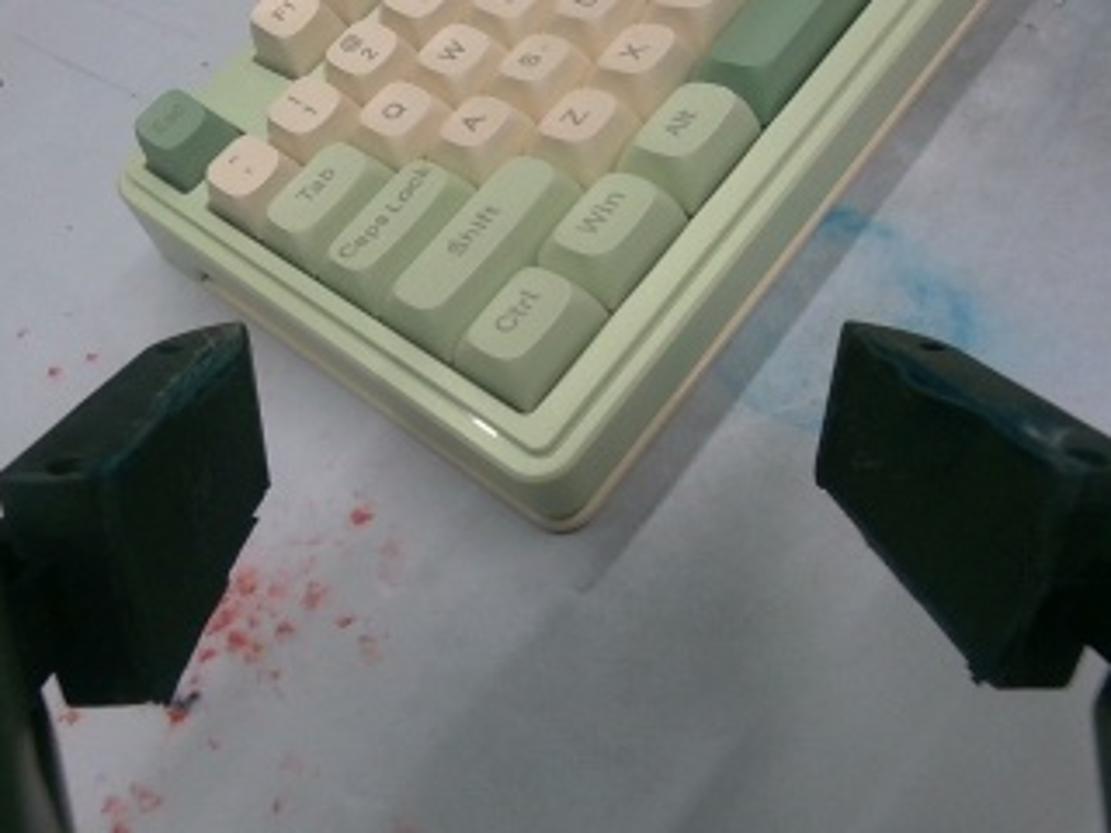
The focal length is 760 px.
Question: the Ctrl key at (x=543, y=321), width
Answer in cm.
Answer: 2.2 centimeters

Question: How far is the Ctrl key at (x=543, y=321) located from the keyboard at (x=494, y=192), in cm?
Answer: 3.1 centimeters

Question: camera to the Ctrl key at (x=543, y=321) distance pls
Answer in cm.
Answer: 12.3 centimeters

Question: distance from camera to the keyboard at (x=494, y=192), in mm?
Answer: 139 millimeters

